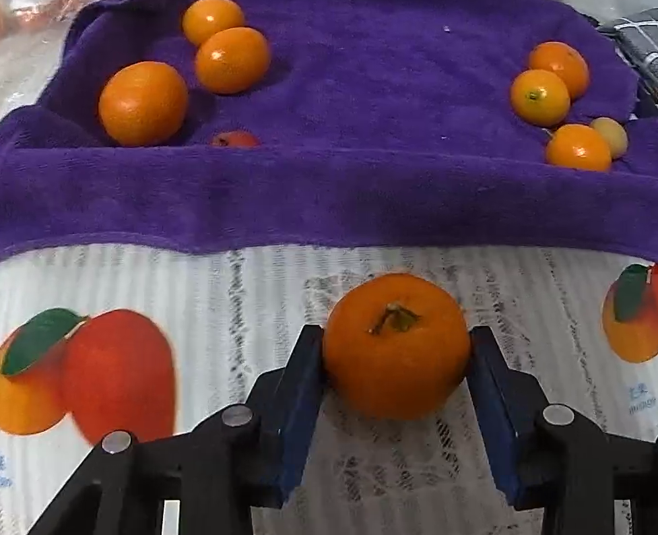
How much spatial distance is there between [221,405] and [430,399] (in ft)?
0.206

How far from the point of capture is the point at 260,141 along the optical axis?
0.169 meters

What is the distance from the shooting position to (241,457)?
75 millimetres

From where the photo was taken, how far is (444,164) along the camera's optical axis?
129mm

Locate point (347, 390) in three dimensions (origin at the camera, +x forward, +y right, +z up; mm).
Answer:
(106, 4, -33)

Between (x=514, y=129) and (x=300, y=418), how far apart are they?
0.592 feet

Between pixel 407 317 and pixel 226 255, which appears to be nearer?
pixel 407 317

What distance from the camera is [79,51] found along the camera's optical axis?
0.151 m

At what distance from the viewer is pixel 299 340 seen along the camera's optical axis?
0.368ft

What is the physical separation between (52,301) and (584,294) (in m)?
0.211

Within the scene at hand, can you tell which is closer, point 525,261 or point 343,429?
point 343,429

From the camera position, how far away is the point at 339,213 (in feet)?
0.455

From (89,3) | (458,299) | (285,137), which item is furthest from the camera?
(89,3)

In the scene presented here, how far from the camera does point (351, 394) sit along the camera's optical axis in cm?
10.6

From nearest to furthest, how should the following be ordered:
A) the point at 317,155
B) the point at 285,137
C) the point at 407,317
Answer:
the point at 407,317, the point at 317,155, the point at 285,137

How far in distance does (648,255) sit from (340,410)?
0.532 ft

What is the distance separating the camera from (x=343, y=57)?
0.208 metres

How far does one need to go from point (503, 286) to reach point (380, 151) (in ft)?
0.232

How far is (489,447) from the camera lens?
3.19 inches

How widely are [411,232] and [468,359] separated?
57 millimetres

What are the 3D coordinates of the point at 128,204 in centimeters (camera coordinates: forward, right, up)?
(13.1, -7.0, 2.0)

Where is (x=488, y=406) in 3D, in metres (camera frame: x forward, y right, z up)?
(0.086, 0.035, -0.033)

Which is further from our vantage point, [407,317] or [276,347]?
[276,347]
